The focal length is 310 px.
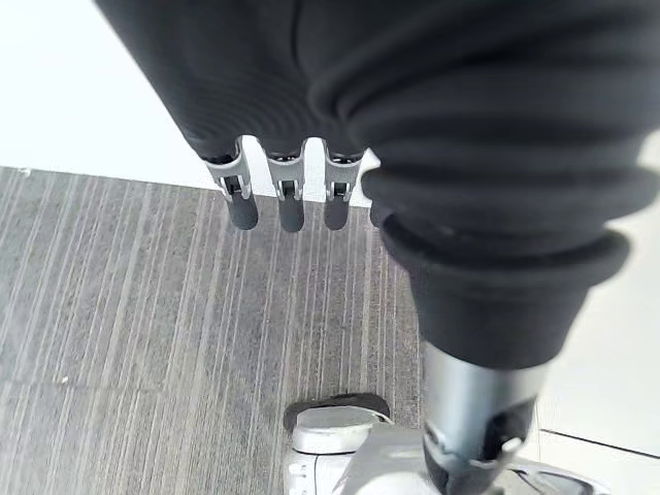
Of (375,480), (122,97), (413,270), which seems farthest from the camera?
(122,97)

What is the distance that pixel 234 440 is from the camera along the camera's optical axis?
486mm

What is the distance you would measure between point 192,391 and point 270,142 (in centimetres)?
50.9

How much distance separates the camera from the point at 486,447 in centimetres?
8.8

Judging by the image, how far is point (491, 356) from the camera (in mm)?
69

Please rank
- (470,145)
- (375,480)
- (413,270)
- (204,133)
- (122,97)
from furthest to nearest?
1. (122,97)
2. (375,480)
3. (204,133)
4. (413,270)
5. (470,145)

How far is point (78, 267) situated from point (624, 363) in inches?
30.48

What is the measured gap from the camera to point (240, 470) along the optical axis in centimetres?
47.8

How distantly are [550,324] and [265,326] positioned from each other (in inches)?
20.24

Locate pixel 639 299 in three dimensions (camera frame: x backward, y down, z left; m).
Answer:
(-0.327, 0.044, -0.317)

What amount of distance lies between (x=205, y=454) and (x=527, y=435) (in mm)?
518

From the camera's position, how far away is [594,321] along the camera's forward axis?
1.248 feet

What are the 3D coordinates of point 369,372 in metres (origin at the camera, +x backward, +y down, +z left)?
(-0.542, 0.200, -0.053)

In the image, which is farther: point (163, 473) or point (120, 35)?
point (163, 473)

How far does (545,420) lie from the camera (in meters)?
0.447

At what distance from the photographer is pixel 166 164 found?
0.531 metres

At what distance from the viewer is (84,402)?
0.470 metres

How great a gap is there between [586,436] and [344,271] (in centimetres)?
40.5

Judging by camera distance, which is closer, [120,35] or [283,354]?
[120,35]

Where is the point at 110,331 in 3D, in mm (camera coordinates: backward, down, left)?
(-503, 119, 367)

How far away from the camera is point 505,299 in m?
0.062

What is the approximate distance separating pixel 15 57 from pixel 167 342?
1.333 feet
